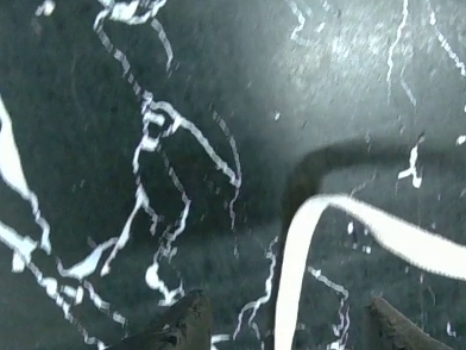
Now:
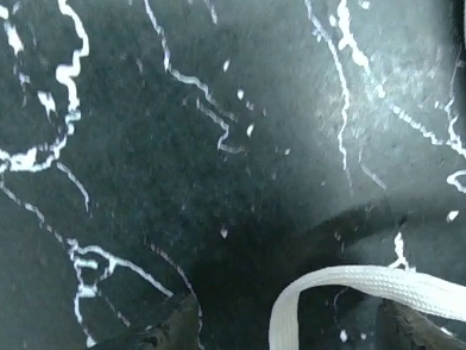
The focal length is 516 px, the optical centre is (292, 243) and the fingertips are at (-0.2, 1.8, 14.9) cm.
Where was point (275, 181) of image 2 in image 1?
[330, 78]
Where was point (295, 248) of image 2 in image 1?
[331, 141]
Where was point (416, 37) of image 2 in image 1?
out of view
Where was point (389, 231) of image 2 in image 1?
[408, 142]
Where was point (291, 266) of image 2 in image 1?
[324, 157]
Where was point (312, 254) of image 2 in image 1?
[343, 149]
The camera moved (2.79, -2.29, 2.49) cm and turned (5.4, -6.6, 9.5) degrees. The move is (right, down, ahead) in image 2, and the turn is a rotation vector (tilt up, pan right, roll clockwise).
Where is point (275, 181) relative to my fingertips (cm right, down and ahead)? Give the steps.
Match in image 1: (330, 78)
Lens distortion: small
With the camera's turn undone = (330, 78) rotated by (-5.4, 6.6, -9.5) degrees = (365, 120)
Parallax in x = 365 - 275 = 90 px
Pixels from centre = 365 - 292 = 73 px
Depth = (focal length * move right - pixels from centre * move ahead) / parallax = (516 * 2.79 - 73 * 2.49) / 90 = (1439.64 - 181.77) / 90 = 1257.87 / 90 = 14.0 cm
Right of the camera = (x - centre x) * depth / focal length = (275 - 292) * 14.0 / 516 = -0.5 cm
Down from the camera = (y - centre y) * depth / focal length = (181 - 243) * 14.0 / 516 = -1.7 cm
From the fingertips = (right, down, depth) - fingertips = (-0.5, -1.7, 14.0) - (-0.2, 1.8, 14.9) = (-0.3, -3.5, -0.9) cm
Between the fingers? no
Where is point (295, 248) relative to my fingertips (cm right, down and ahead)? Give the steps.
Match in image 1: (331, 141)
Lens distortion: small
With the camera's turn undone = (331, 141) rotated by (-5.4, 6.6, -9.5) degrees = (377, 180)
Parallax in x = 377 - 295 = 82 px
Pixels from centre = 377 - 292 = 85 px
Depth = (focal length * move right - pixels from centre * move ahead) / parallax = (516 * 2.79 - 85 * 2.49) / 82 = (1439.64 - 211.65) / 82 = 1227.99 / 82 = 15.0 cm
Right of the camera = (x - centre x) * depth / focal length = (295 - 292) * 15.0 / 516 = 0.1 cm
Down from the camera = (y - centre y) * depth / focal length = (248 - 243) * 15.0 / 516 = 0.1 cm
From the fingertips = (right, down, depth) - fingertips = (0.1, 0.1, 15.0) - (-0.2, 1.8, 14.9) = (0.3, -1.7, 0.1) cm
Between the fingers? maybe
